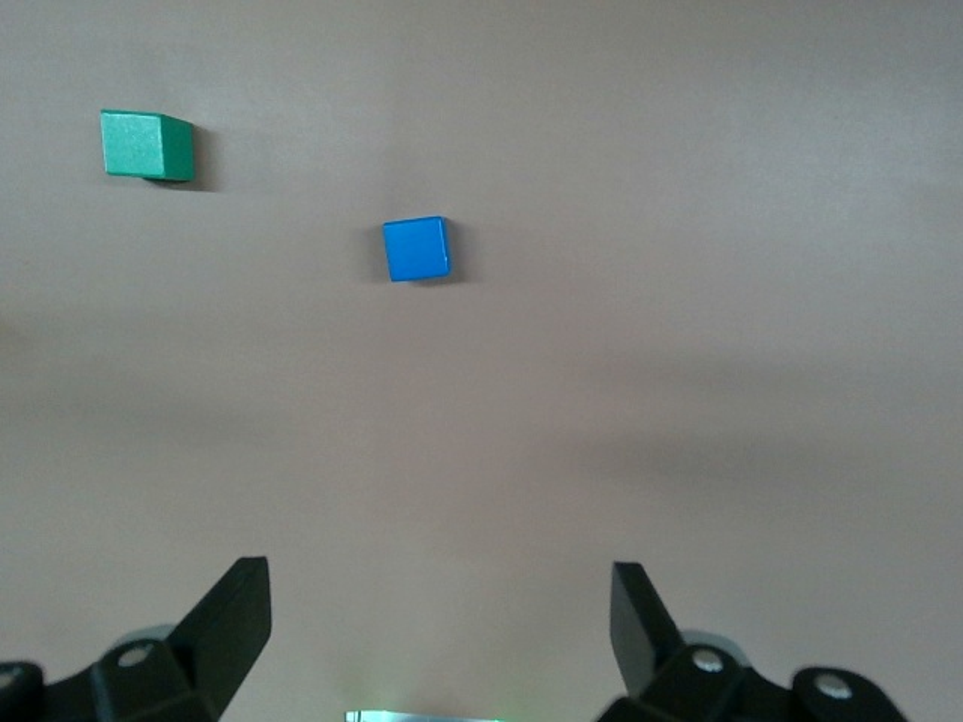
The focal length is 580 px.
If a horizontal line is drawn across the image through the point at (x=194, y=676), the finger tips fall above it.
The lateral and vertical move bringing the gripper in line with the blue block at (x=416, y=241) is 44 mm left and 123 mm up.
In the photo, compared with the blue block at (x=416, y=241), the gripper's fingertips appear lower.
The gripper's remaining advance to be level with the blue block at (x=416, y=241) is 338 mm.
